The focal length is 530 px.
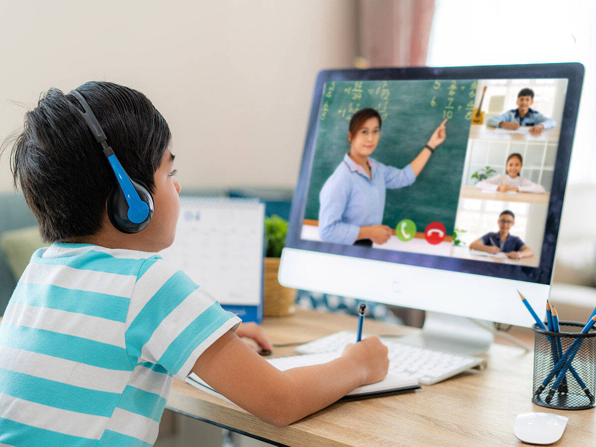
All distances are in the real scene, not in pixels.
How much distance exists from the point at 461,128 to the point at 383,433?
22.3 inches

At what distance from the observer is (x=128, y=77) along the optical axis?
1710mm

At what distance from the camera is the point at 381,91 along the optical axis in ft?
3.44

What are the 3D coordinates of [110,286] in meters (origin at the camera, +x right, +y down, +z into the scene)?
(-0.22, 0.07, 0.61)

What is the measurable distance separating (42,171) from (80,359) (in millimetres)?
232

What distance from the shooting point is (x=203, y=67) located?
80.0 inches

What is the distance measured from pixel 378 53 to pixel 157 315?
9.22 ft

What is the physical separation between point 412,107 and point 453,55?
2408 mm

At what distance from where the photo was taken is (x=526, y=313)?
32.8 inches

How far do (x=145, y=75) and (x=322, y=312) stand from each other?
1029 millimetres

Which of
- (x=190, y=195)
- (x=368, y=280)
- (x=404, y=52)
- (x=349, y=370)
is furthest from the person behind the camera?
(x=404, y=52)

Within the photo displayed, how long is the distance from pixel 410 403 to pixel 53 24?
1366mm

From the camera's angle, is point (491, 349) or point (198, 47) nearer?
point (491, 349)

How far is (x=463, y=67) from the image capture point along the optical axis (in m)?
0.97

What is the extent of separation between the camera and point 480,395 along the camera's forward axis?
2.55ft

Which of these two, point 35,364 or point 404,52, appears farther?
point 404,52

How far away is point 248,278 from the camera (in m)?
1.15

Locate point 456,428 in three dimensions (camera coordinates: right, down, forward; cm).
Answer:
(20, 25, 65)

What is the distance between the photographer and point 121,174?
2.07 ft

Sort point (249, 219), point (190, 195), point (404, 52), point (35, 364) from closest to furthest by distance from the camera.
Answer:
1. point (35, 364)
2. point (249, 219)
3. point (190, 195)
4. point (404, 52)

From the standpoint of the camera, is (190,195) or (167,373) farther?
(190,195)

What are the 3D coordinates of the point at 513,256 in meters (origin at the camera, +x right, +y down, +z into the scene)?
(0.35, 0.05, 0.87)

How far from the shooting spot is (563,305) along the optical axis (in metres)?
2.97
